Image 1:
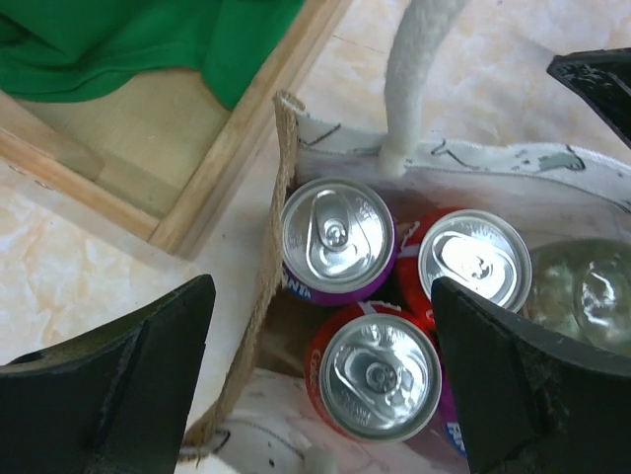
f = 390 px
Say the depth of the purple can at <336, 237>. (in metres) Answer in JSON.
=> {"value_m": 0.177}
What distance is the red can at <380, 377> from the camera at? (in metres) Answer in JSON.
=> {"value_m": 0.167}
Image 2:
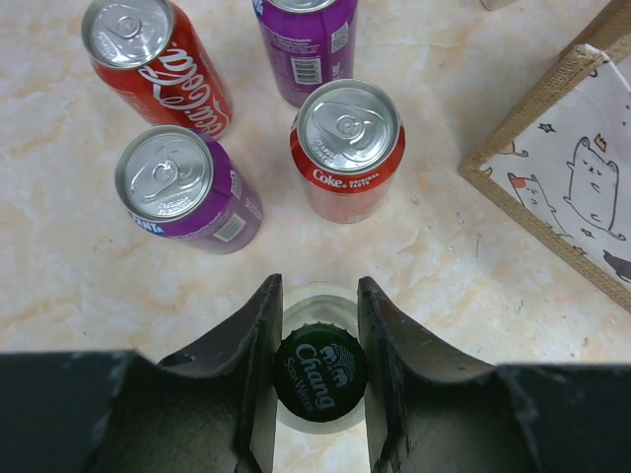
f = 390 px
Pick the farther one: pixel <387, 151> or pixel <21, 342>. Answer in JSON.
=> {"value": "pixel <21, 342>"}
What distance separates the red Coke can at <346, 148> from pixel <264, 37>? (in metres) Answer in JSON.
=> {"value_m": 0.107}
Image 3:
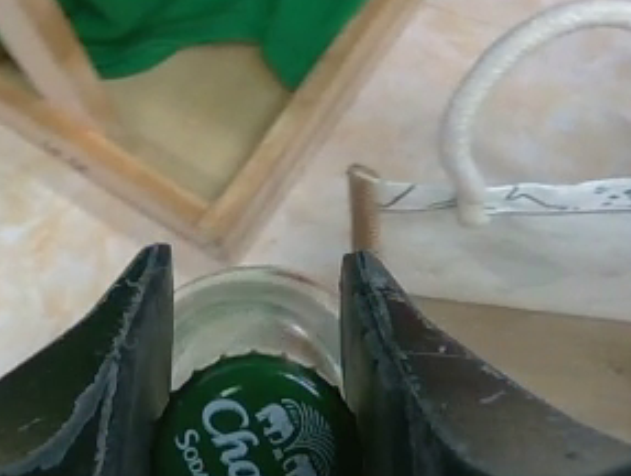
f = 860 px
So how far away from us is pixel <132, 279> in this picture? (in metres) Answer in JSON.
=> {"value_m": 0.126}
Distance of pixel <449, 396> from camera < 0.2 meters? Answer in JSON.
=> {"value": true}
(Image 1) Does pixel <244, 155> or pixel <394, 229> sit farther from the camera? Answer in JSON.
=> {"value": "pixel <244, 155>"}
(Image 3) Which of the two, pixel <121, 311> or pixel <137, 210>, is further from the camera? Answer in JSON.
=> {"value": "pixel <137, 210>"}
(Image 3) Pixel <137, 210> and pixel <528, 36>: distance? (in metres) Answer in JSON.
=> {"value_m": 0.316}
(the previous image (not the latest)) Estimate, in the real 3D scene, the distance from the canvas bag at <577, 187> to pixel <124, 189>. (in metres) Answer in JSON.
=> {"value_m": 0.258}
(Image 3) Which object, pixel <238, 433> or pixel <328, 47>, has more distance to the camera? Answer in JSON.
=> {"value": "pixel <328, 47>"}
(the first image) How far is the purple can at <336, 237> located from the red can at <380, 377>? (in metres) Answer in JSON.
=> {"value_m": 0.064}
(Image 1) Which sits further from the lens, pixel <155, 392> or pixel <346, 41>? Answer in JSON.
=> {"value": "pixel <346, 41>"}
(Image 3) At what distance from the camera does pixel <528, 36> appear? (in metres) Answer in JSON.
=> {"value_m": 0.263}
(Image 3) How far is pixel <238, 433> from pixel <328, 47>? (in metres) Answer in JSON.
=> {"value_m": 0.421}
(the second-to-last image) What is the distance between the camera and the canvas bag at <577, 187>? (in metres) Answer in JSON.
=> {"value_m": 0.226}
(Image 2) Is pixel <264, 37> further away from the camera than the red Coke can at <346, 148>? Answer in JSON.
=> {"value": true}
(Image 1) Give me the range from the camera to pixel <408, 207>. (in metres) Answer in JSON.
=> {"value_m": 0.242}
